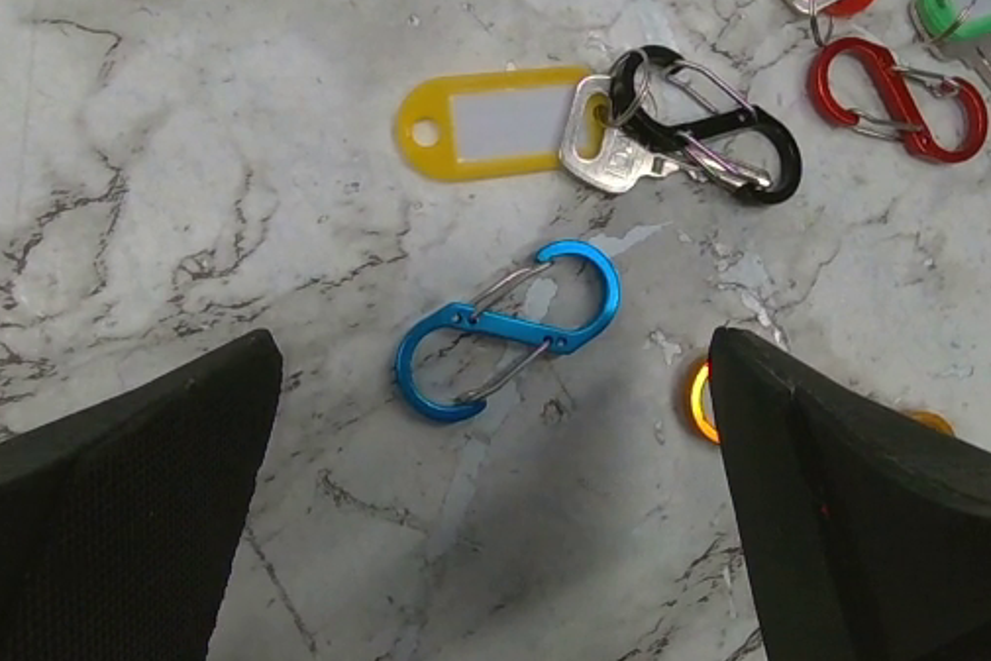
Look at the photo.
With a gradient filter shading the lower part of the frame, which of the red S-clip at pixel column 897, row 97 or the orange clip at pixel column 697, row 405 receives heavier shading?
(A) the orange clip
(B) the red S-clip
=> (A) the orange clip
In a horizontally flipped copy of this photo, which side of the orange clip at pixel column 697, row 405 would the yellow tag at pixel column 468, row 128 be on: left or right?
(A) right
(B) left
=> (A) right
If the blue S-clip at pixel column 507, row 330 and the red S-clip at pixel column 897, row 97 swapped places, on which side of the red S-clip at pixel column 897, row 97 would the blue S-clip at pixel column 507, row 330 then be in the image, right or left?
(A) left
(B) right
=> (B) right
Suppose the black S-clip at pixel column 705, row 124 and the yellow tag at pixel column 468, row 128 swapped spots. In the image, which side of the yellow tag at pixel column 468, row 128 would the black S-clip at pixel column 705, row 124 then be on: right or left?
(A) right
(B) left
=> (B) left
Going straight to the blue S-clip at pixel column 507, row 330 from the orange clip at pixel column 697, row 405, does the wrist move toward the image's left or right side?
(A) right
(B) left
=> (B) left
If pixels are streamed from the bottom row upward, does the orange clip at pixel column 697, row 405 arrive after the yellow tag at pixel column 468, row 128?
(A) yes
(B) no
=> (B) no
